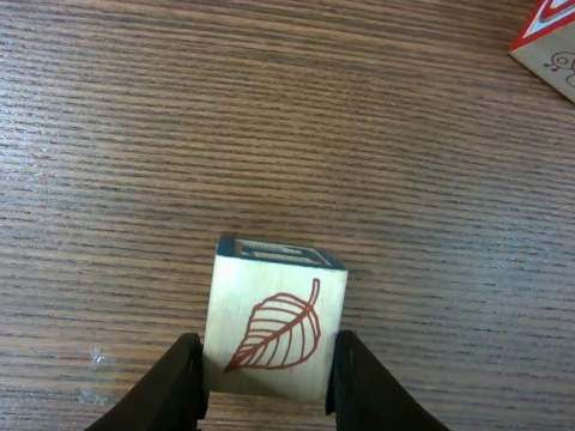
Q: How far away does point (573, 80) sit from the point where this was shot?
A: 11.8 cm
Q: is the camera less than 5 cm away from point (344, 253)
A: nope
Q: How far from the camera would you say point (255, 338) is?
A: 8.6 cm
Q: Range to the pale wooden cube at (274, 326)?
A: 8.6 cm
